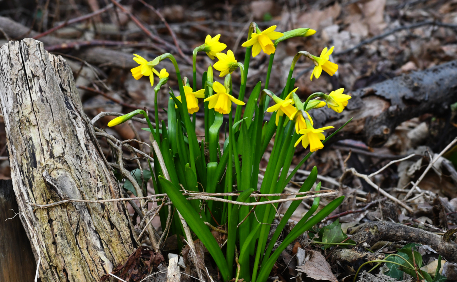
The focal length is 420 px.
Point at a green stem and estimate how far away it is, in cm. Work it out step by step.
Location: (243, 80)
Edges: (236, 121), (250, 34)
Size in pixels = √((250 - 236)² + (121 - 34)²) = 88 px
Real size ≈ 9.3 cm
Depth = focal length · real size / size in pixels = 420 · 9.3 / 88 = 44.4 cm
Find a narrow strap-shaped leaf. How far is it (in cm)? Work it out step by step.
Location: (292, 209)
Edges: (263, 259), (317, 167)
Size in pixels = √((317 - 263)² + (259 - 167)²) = 107 px
Real size ≈ 11.4 cm
Depth = focal length · real size / size in pixels = 420 · 11.4 / 107 = 44.7 cm
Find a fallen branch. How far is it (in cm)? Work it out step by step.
Location: (199, 195)
Edges: (30, 205), (336, 193)
Size in pixels = √((336 - 30)² + (205 - 193)²) = 306 px
Real size ≈ 33.1 cm
Depth = focal length · real size / size in pixels = 420 · 33.1 / 306 = 45.4 cm
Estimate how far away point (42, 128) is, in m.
0.482
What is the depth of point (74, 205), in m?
0.462
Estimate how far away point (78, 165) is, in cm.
48.0
